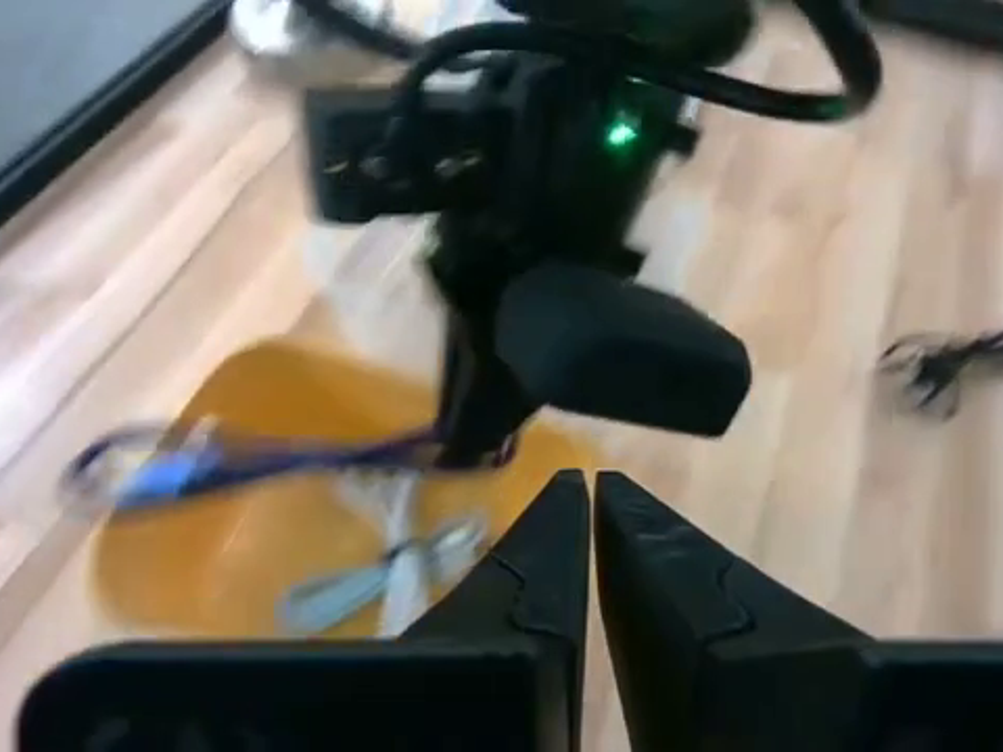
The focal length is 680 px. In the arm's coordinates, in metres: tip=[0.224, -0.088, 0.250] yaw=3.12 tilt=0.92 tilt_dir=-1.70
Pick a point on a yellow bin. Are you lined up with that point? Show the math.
Yellow bin: pixel (201, 560)
Going straight down, the gripper lands at: (477, 707)
Error right in the image ~ -0.145 m
Error up in the image ~ 0.067 m
Image right, in the arm's axes = (cos(yaw), sin(yaw)) = (cos(3.12), sin(3.12)) = (-1.000, 0.022)
Image up, in the arm's axes = (-sin(yaw), cos(yaw)) = (-0.022, -1.000)
Move = error right * image right + error up * image up = -0.145 * (-1.000, 0.022) + 0.067 * (-0.022, -1.000) = (0.144, -0.070) m
Goal = tip + move = (0.224, -0.088) + (0.144, -0.070) = (0.368, -0.158) m
Distance to move = sqrt(0.144**2 + (-0.070)**2) = 0.160 m
Lined up (within 0.02 m)? 0.160 >= 0.02, so no
